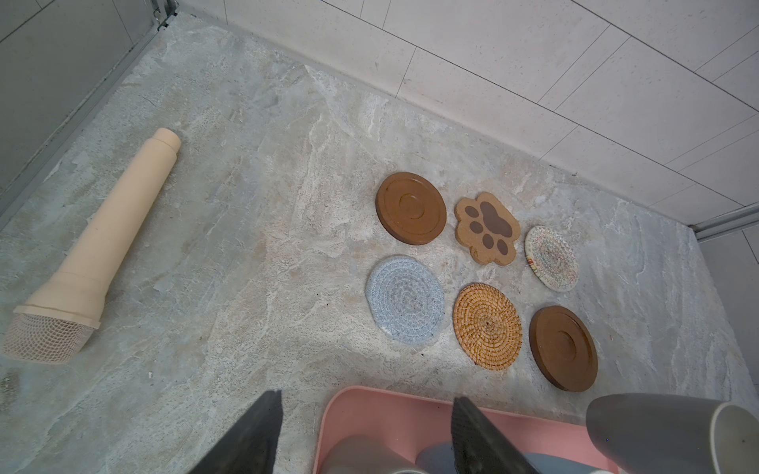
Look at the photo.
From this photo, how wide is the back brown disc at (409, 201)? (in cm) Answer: 10.8 centimetres
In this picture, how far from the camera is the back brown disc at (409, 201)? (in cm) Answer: 39.5 centimetres
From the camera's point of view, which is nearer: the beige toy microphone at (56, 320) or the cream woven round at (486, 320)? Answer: The beige toy microphone
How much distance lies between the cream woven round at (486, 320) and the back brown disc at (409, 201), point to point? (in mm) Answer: 189 millimetres
